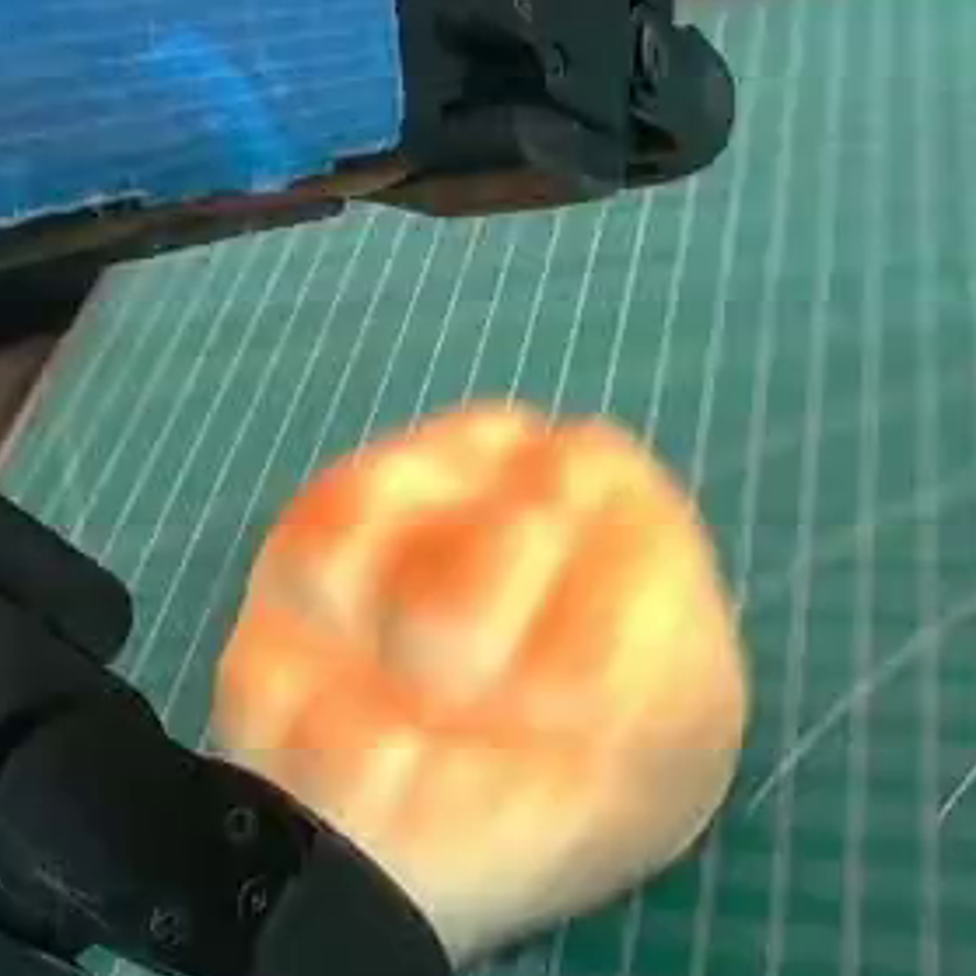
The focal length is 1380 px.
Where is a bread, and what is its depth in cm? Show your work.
Location: (484, 662)
Endpoints: (305, 487), (697, 831)
Apparent size = sqrt((697 - 305)^2 + (831 - 487)^2) = 522 px
True size ≈ 7.3 cm
Depth = focal length * true size / apparent size = 1380 * 7.3 / 522 = 19.3 cm
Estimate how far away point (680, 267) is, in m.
0.289
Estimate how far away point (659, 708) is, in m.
0.176
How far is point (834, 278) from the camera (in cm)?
27.3
